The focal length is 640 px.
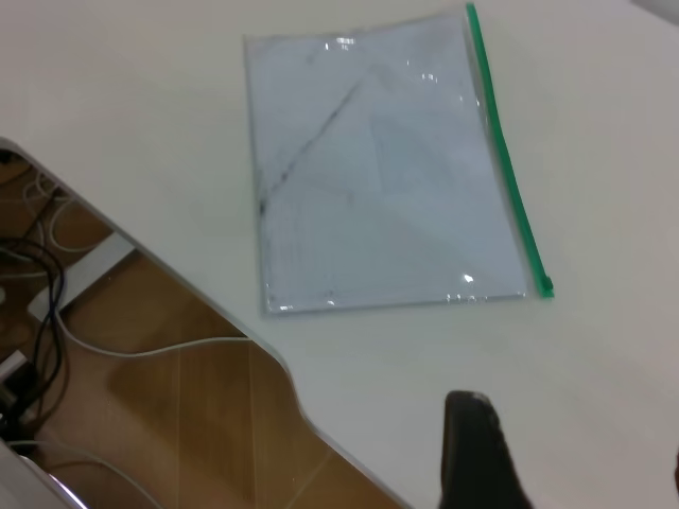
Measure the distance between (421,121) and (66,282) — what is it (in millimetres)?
1102

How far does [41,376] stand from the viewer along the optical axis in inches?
54.22

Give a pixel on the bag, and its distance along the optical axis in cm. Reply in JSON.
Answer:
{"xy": [393, 171], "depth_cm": 58.5}

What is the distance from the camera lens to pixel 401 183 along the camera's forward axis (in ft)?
1.897

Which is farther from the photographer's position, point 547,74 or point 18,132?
point 547,74

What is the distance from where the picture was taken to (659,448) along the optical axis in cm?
47.2

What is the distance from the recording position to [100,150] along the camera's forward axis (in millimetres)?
583

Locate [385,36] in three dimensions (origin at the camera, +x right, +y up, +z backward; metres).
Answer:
(0.053, 0.232, -0.672)

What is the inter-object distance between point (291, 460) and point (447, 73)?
90.8 cm

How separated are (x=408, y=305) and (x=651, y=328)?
19.4 cm

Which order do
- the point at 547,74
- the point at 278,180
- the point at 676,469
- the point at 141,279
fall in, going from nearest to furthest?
the point at 676,469 < the point at 278,180 < the point at 547,74 < the point at 141,279

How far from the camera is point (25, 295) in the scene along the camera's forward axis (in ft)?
4.818

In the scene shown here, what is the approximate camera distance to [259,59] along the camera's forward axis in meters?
0.647

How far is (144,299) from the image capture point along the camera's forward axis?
4.821ft

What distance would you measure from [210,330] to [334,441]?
101.5 cm

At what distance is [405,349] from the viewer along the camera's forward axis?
1.637 feet

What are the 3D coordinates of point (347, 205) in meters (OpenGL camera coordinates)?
(0.012, 0.048, -0.564)

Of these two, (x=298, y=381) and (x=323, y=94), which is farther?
(x=323, y=94)
